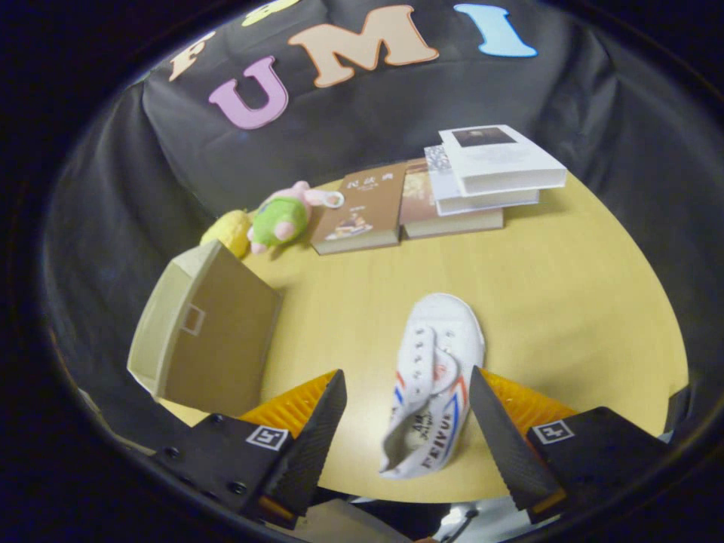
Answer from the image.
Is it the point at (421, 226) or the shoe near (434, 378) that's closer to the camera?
shoe near (434, 378)
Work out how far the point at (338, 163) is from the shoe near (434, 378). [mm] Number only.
769
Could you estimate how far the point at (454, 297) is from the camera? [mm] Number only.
254
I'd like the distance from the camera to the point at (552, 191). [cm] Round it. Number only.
34
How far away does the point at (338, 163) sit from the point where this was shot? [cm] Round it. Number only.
75
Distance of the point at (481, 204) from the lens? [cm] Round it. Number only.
33
